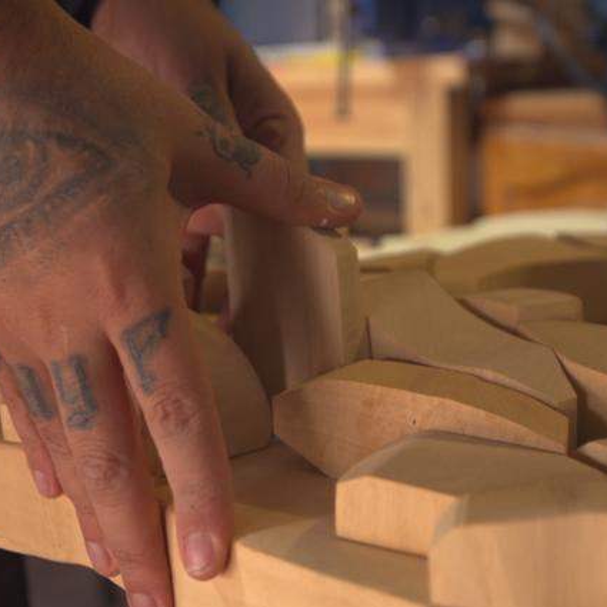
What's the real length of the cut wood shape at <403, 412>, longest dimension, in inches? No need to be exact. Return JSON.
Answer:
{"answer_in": 4}
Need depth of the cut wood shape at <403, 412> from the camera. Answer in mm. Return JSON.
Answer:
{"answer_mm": 540}
